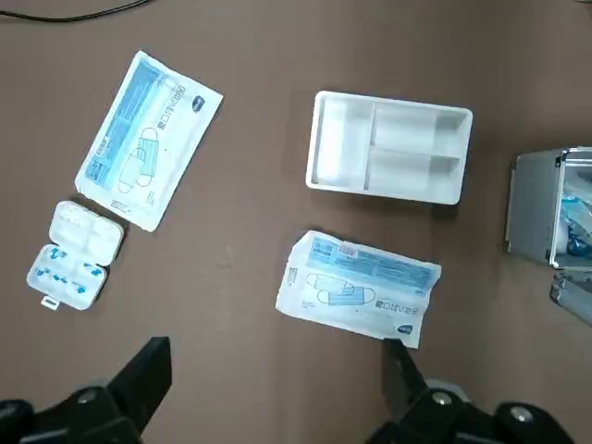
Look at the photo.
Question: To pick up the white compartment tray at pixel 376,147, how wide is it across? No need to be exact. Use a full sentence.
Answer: Side to side, the width of the white compartment tray at pixel 376,147 is about 14 centimetres.

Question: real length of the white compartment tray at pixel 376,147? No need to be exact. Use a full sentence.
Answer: Lengthwise, the white compartment tray at pixel 376,147 comes in at around 24 centimetres.

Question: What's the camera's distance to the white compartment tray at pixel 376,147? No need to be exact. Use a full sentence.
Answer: The camera is separated from the white compartment tray at pixel 376,147 by 56 centimetres.

